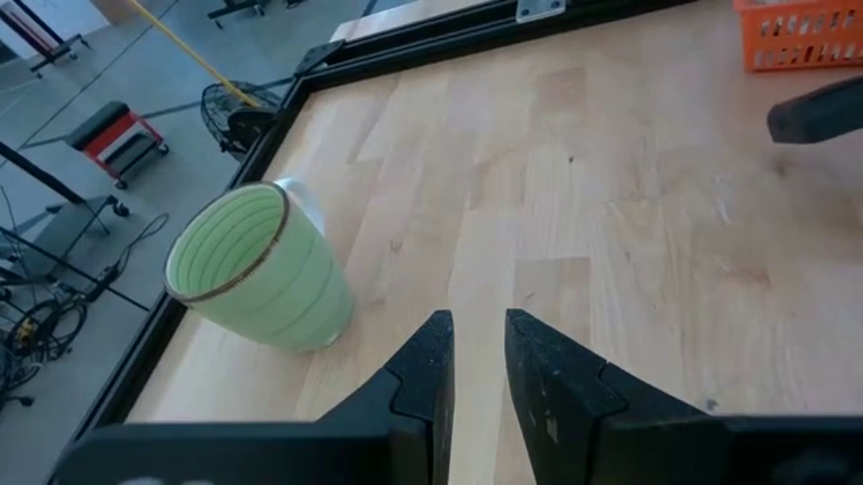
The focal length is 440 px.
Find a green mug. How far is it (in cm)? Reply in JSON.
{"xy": [252, 271], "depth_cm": 23.1}
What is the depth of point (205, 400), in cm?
32.4
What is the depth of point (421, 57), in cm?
50.7
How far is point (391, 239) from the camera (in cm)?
35.7
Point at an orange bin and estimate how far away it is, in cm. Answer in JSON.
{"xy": [801, 33], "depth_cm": 28.7}
